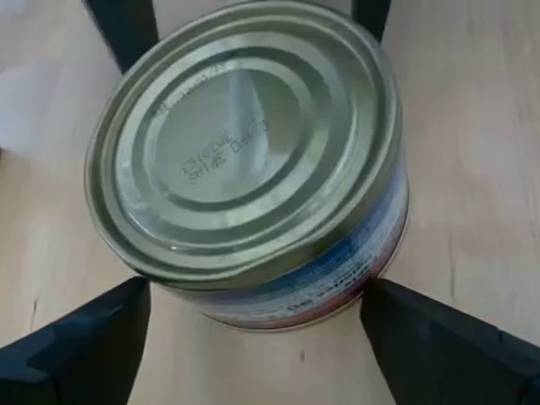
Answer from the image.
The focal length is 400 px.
1. How far off are the gripper fingertips from the tuna can?
3.9 cm
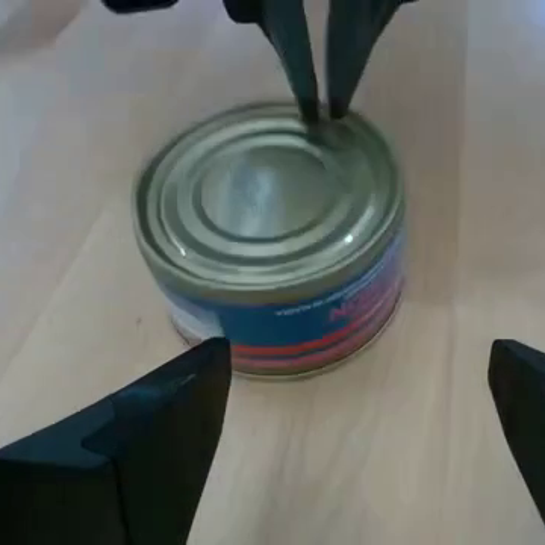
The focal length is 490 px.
2. How far off are the gripper fingertips from the tuna can?
4.8 cm
